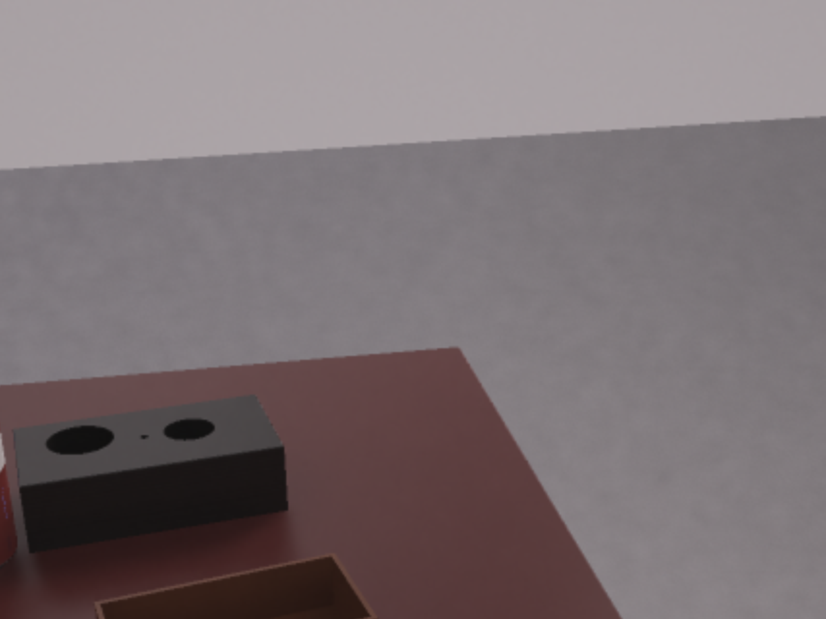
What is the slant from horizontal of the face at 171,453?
1 deg
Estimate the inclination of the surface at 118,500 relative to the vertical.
0 deg
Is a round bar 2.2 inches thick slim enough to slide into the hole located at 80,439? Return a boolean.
false
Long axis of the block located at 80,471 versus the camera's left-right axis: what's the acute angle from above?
18 deg
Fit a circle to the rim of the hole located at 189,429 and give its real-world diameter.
1.1 inches
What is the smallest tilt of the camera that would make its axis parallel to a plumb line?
70 deg
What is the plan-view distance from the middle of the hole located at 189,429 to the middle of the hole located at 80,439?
2.3 inches
